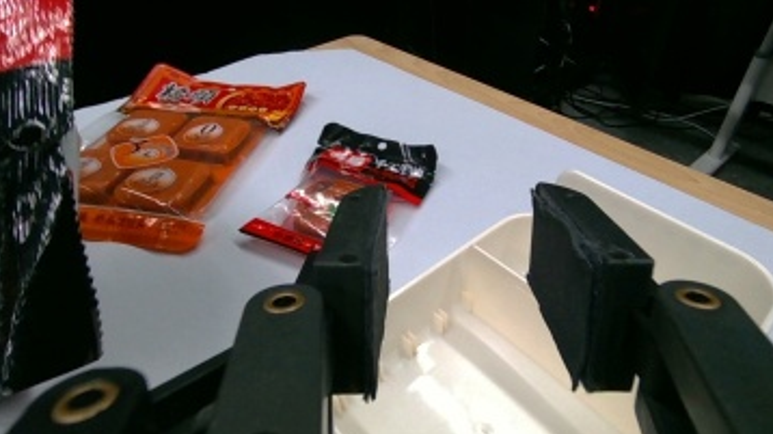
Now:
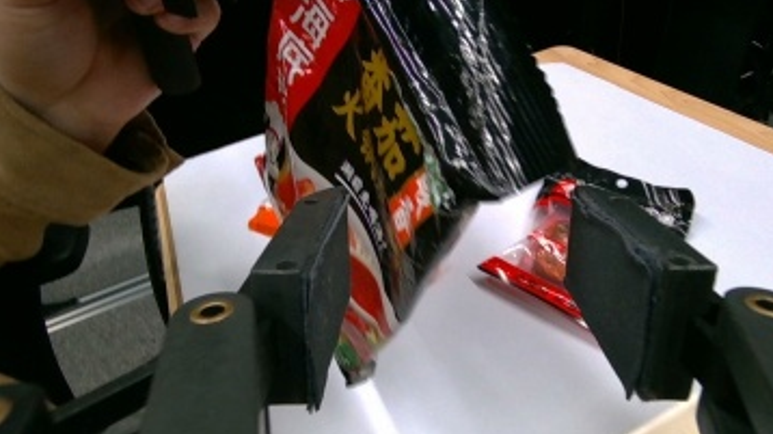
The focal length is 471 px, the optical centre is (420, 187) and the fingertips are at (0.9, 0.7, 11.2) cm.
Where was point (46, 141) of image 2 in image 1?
out of view
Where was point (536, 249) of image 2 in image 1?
[295, 207]
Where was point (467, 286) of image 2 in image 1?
[231, 250]
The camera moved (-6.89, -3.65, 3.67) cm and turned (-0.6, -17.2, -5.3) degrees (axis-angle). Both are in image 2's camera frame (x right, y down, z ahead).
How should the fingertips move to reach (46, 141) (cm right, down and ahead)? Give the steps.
Match in image 1: out of view, so can't triangulate
Depth ~ 24.9 cm
Right of the camera ~ -20.0 cm
Down from the camera ~ -2.5 cm
Offset = (right, down, depth) - fingertips = (-20.0, -2.5, 24.9) - (0.9, 0.7, 11.2) = (-20.9, -3.2, 13.7) cm
Between the fingers? no
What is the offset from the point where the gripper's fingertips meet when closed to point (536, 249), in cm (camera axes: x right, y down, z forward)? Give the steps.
Match in image 1: (295, 207)
Lens distortion: small
With the camera's turn undone = (295, 207) rotated by (0.6, 17.2, 5.3) degrees = (438, 197)
Disparity in x = 438 - 536 = -98 px
Pixels from centre = 438 - 420 = 18 px
Depth = (focal length * move right - pixels from centre * move ahead) / disparity = (471 * (-6.89) - 18 * 3.67) / (-98) = (-3245.19 - 66.06) / (-98) = -3311.25 / (-98) = 33.8 cm
Right of the camera = (x - centre x) * depth / focal length = (536 - 420) * 33.8 / 471 = 8.3 cm
Down from the camera = (y - centre y) * depth / focal length = (249 - 187) * 33.8 / 471 = 4.4 cm
Offset = (right, down, depth) - fingertips = (8.3, 4.4, 33.8) - (0.9, 0.7, 11.2) = (7.4, 3.7, 22.6) cm
Between the fingers? no
